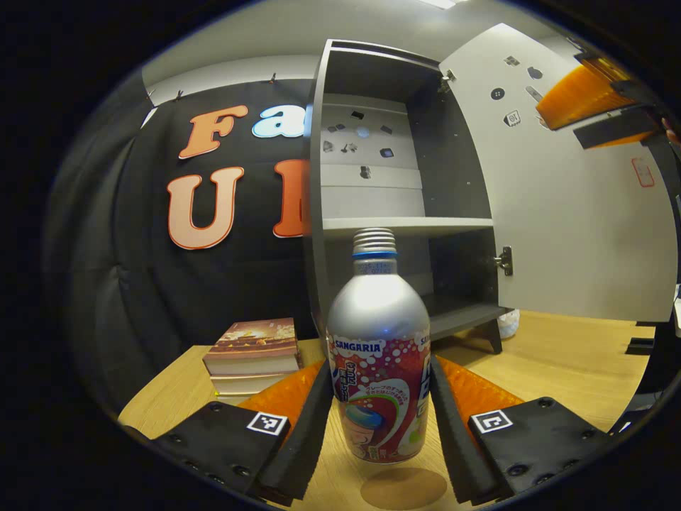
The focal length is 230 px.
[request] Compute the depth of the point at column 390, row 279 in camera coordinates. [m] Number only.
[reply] 0.112
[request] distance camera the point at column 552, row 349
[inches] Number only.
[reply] 11.4
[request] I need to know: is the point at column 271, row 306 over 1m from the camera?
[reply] no
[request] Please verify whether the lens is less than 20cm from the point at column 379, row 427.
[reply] yes
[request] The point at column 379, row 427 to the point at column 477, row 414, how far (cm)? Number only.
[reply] 6.1
